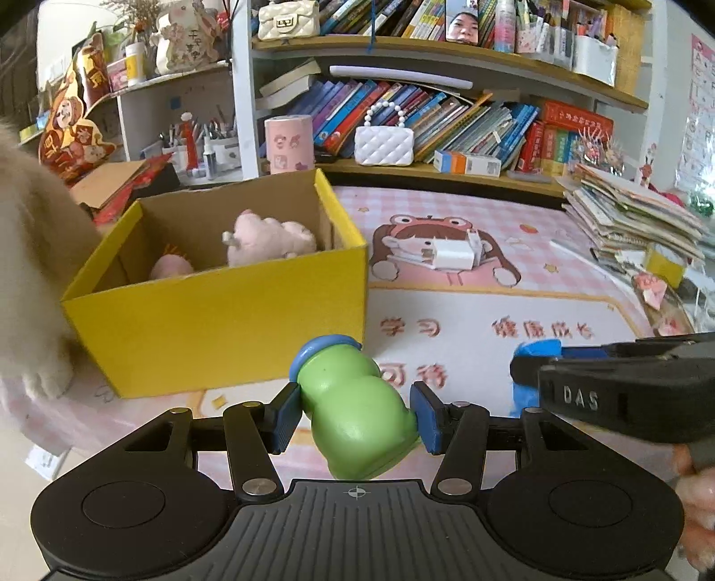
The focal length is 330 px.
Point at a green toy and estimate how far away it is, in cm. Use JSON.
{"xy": [363, 426], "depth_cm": 12.6}
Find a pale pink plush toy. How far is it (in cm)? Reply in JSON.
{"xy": [254, 241], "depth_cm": 34.5}
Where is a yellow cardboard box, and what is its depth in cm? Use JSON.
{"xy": [222, 325], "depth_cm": 23.3}
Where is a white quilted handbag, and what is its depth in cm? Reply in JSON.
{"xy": [378, 146], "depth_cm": 65.6}
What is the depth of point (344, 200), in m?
0.626
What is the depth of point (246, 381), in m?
0.279
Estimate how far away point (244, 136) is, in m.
0.635
